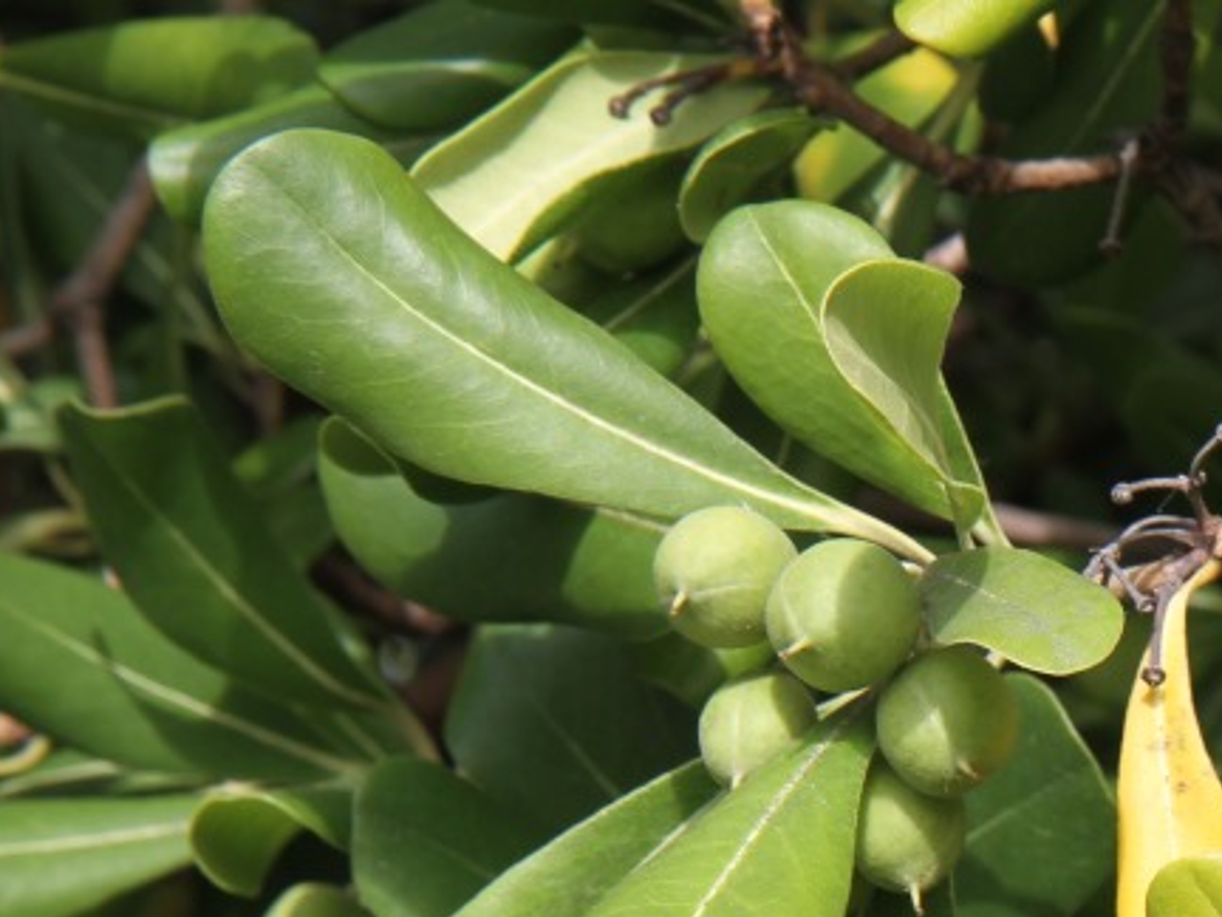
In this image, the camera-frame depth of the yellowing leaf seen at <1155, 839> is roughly 0.395 m.
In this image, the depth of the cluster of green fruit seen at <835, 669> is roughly 0.383 m.
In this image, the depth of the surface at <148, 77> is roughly 0.493 m.
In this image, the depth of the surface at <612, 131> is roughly 0.440 m.
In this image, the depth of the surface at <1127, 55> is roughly 0.459 m.
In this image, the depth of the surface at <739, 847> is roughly 0.379 m.
